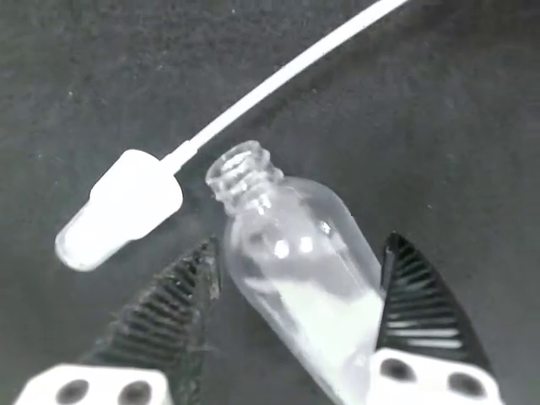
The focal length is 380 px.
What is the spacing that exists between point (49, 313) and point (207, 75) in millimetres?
115

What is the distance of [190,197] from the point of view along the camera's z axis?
5.35 inches

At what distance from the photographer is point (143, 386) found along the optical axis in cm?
7.5

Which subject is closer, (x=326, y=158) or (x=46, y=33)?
(x=46, y=33)

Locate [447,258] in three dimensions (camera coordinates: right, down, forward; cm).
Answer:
(7.6, 2.5, 16.1)

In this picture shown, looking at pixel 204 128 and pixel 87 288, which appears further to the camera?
pixel 87 288

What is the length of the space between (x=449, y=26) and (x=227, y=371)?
16.6cm

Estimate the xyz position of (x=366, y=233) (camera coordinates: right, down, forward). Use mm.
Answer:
(40, 14, 151)

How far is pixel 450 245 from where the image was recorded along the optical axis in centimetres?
15.8

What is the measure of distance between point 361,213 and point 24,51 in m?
0.122

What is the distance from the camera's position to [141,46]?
4.41 inches

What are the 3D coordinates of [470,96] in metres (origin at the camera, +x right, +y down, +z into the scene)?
(0.069, -0.034, 0.129)

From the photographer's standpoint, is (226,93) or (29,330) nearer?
(226,93)

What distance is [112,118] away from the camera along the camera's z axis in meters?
0.121

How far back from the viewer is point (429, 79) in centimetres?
12.5

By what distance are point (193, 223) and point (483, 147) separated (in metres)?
0.109

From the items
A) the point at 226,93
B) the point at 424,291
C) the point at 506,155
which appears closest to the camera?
the point at 424,291

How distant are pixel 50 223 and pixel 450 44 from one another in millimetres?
146

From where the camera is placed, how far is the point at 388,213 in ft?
0.483

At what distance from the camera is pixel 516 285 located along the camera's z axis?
172mm

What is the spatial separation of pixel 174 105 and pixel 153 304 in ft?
0.199

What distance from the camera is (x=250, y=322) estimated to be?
0.550ft

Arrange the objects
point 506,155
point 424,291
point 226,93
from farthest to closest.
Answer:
1. point 506,155
2. point 226,93
3. point 424,291
